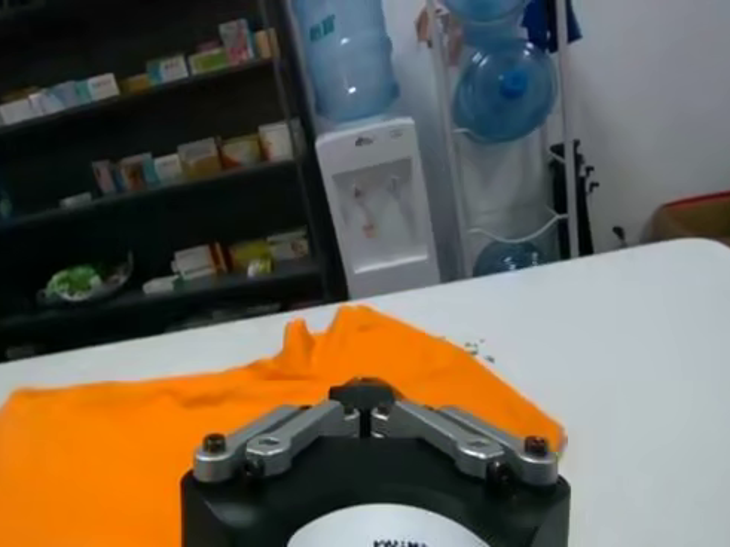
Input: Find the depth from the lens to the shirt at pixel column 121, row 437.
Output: 0.4 m from the camera.
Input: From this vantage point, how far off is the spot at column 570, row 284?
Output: It's 0.5 m away.
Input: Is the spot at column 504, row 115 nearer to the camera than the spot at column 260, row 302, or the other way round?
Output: That would be the spot at column 504, row 115.
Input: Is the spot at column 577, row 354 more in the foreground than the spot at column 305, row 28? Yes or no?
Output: Yes
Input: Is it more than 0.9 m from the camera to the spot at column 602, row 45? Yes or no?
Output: Yes
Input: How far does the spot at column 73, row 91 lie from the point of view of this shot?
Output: Around 1.6 m.
